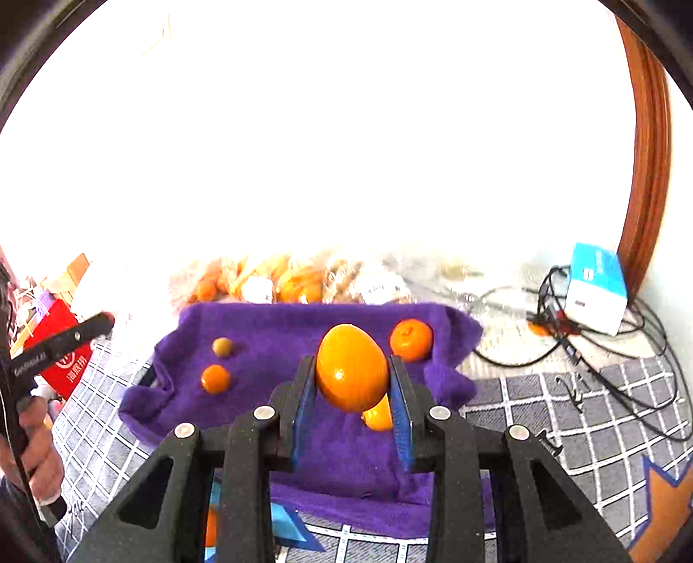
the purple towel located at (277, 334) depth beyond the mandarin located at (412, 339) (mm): 75
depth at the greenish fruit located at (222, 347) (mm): 290
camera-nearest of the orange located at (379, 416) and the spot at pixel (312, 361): spot at pixel (312, 361)
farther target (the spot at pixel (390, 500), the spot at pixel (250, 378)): spot at pixel (250, 378)
